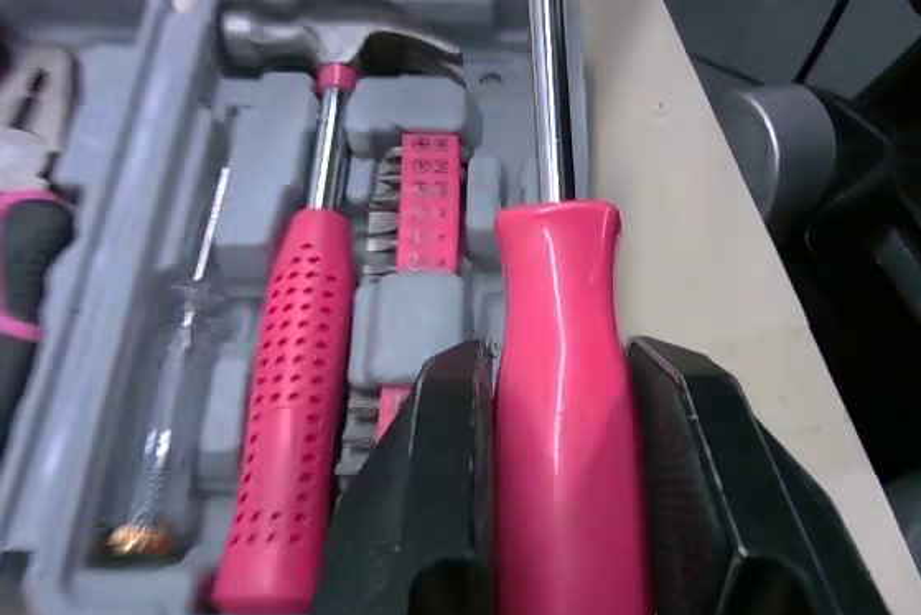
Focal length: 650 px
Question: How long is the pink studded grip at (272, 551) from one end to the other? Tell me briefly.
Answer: The longest visible dimension of the pink studded grip at (272, 551) is 101 millimeters.

